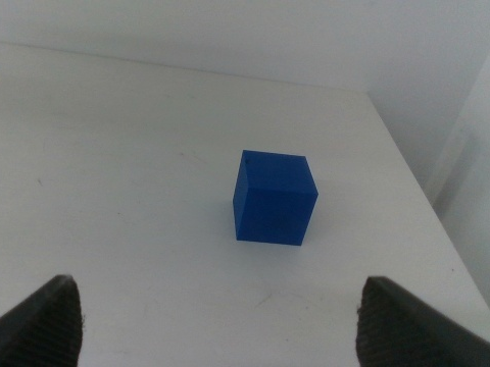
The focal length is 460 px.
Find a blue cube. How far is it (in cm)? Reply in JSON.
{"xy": [276, 193], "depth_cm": 32.9}
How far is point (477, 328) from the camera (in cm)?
31.4
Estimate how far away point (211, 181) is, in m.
0.419
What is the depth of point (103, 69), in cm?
58.3
